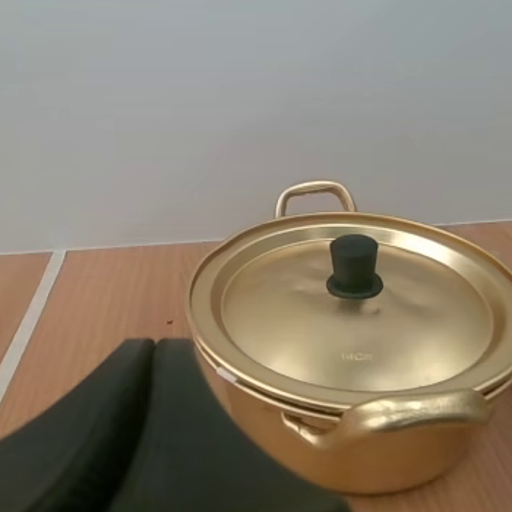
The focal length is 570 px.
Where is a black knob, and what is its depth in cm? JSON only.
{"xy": [356, 280], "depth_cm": 27.7}
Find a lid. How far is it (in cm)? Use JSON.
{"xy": [326, 310], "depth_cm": 27.3}
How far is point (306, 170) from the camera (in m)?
0.478
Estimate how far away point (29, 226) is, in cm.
49.9
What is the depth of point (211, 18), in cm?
42.3
